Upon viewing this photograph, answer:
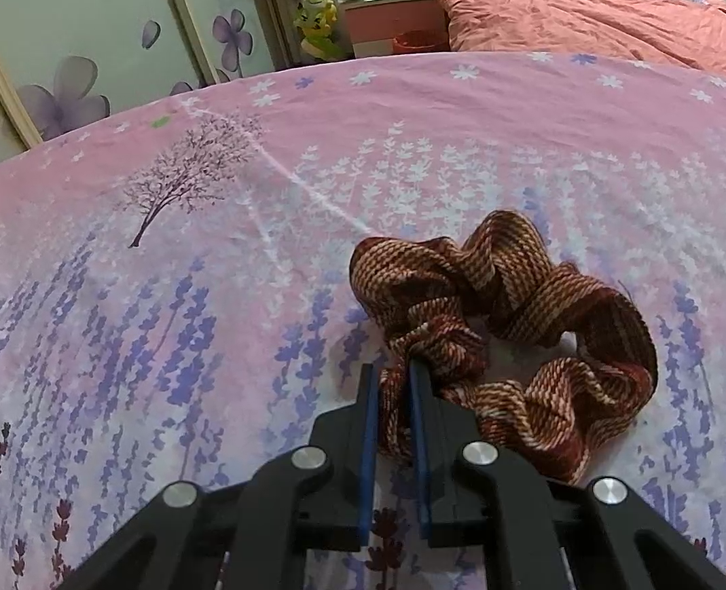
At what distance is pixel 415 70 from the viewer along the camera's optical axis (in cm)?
28.1

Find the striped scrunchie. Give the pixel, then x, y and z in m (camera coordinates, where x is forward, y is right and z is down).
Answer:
[507,337], at (0.117, 0.042, 0.013)

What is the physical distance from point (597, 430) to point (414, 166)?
0.155 meters

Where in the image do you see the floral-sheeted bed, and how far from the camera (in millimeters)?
(59,349), 180 millimeters

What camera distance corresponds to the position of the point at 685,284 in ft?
0.429

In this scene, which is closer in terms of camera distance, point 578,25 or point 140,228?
point 140,228

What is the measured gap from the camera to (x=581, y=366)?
9.6 cm

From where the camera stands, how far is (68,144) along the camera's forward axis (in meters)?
0.388

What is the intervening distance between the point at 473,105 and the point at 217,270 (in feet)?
0.585

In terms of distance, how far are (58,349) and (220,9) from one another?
169.8cm

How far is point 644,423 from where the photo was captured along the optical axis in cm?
10.7

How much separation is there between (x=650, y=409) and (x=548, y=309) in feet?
0.180

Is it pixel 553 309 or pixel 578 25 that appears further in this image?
pixel 578 25

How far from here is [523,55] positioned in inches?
10.73

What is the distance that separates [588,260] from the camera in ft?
0.489

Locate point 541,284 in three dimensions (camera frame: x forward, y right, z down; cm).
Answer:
(10.7, 4.9, -0.3)

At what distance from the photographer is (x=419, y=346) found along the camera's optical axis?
4.37 inches

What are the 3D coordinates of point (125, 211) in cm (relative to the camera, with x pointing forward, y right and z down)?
(24.3, -15.9, -5.3)

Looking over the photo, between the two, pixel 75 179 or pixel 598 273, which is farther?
pixel 75 179
